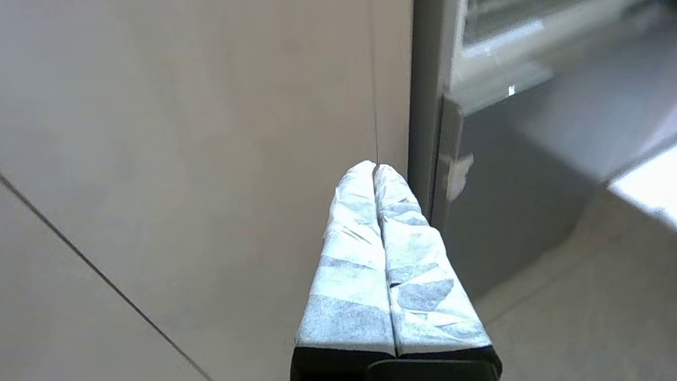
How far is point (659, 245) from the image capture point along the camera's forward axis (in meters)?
1.18

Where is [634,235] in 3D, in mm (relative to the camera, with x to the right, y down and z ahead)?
(962, 147, 1208)

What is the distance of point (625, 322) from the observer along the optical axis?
1034mm

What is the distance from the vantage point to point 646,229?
1.22m

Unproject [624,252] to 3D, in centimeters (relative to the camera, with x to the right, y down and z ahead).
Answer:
(90.3, 19.8, 117.3)

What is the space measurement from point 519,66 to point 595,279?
865 millimetres

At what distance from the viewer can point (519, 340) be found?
1.04 meters

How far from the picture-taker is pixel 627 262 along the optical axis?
1.15 m

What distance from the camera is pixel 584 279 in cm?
112.9

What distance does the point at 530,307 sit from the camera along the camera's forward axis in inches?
42.93

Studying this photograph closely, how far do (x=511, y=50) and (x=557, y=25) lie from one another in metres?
0.09

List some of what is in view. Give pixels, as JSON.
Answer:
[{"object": "beige cabinet panel", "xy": [169, 129]}]

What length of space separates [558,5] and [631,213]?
102.0 cm

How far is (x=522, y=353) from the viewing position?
40.22 inches
